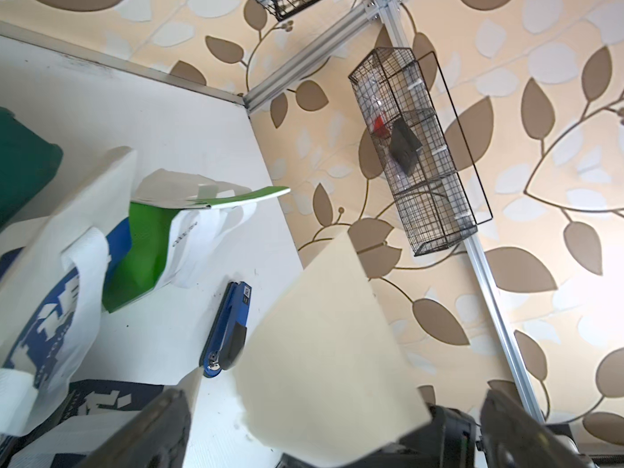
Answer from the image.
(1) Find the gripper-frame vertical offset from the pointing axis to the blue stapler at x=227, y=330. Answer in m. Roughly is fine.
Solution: 0.26 down
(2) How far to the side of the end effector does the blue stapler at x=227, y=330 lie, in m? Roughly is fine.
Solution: 0.18 left
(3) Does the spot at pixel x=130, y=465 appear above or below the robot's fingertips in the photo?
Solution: below
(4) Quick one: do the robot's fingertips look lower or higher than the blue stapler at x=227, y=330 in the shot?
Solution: lower
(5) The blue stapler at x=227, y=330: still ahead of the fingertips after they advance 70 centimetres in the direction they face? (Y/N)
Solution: N
